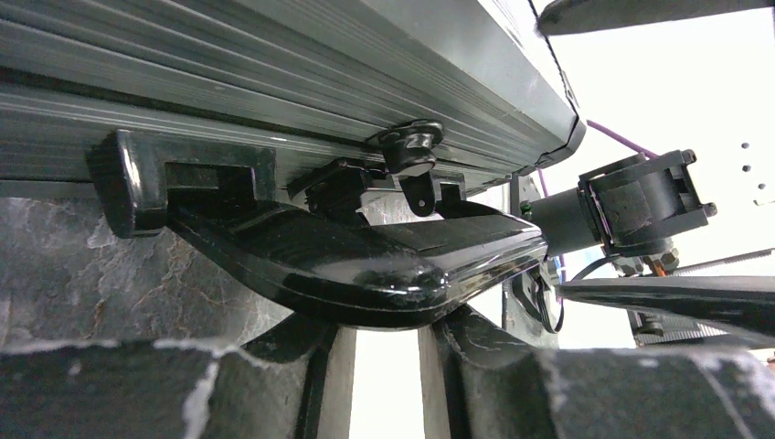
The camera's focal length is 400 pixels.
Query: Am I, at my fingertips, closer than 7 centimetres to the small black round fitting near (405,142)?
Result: yes
